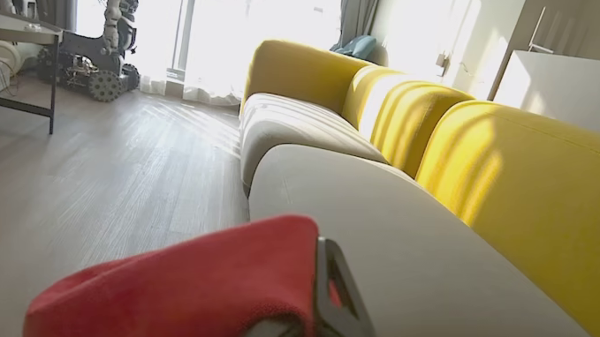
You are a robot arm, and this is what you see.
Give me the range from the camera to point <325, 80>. I'd say 113.7 in.
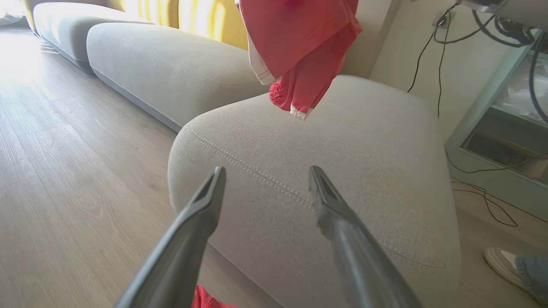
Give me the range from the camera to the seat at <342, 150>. I'd say 15.5 in.
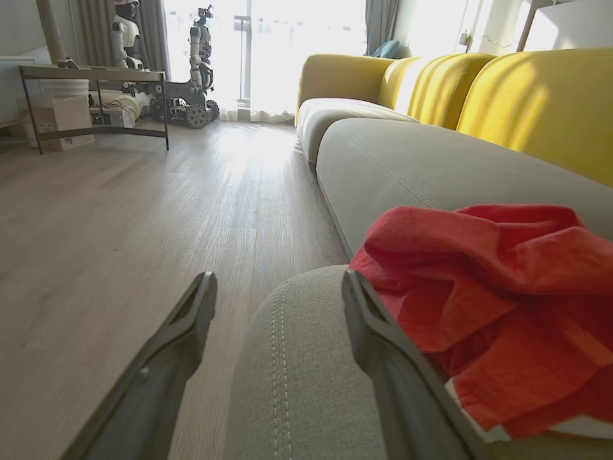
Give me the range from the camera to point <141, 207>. I'd say 48.9 in.
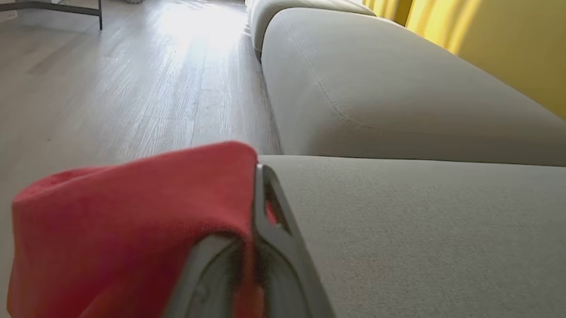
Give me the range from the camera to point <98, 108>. I'd say 52.6 in.
